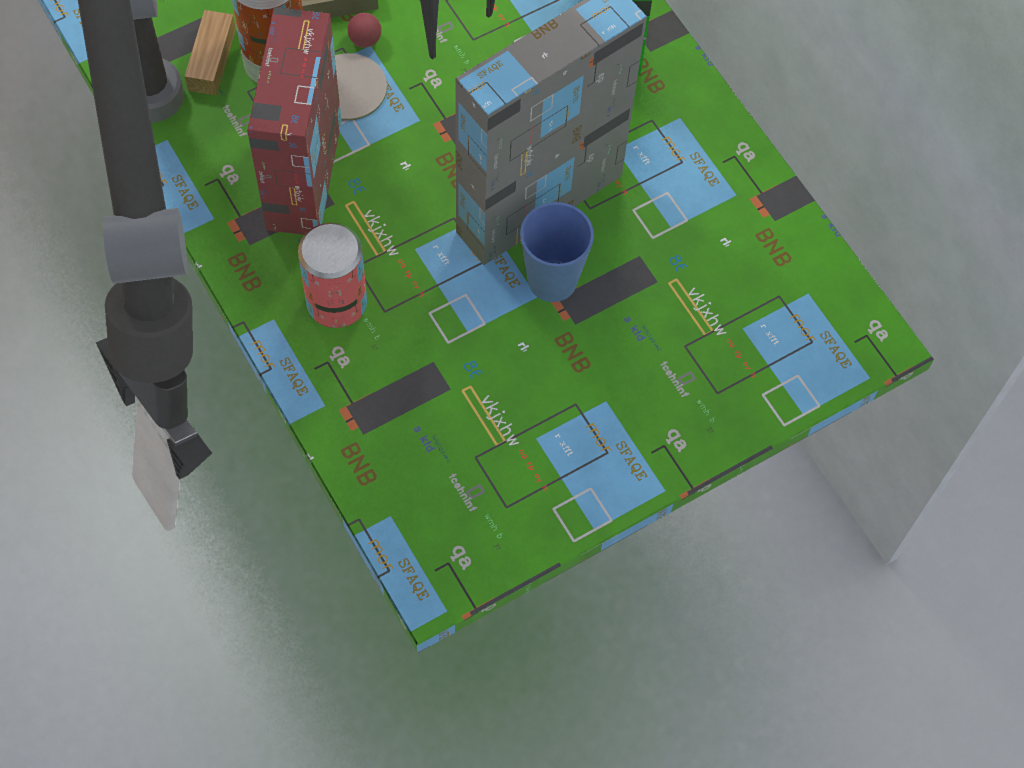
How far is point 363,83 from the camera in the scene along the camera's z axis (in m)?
2.10

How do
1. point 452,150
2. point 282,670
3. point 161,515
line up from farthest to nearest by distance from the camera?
point 282,670 → point 452,150 → point 161,515

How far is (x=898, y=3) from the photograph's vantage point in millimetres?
2028

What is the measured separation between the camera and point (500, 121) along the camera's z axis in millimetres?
1762

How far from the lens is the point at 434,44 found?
5.881 feet

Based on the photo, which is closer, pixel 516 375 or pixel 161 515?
pixel 161 515

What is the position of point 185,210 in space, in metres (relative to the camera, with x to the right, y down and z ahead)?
(-0.365, -0.194, 2.028)

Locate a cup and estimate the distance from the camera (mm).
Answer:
(555, 244), 1986 mm

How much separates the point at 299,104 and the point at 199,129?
26.5 cm

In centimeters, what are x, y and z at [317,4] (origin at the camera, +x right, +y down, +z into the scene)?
(-22.6, -44.2, 211.3)

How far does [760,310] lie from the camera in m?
2.00

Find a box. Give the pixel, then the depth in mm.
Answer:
(295, 120), 1840 mm

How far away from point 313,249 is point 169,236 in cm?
44.2

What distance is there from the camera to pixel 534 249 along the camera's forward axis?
1977mm

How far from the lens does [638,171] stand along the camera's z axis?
2.06 metres

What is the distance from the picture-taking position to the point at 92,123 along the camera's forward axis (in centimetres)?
312.6

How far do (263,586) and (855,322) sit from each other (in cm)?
116.1

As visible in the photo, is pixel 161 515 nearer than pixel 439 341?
Yes

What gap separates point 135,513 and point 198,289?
0.40 m
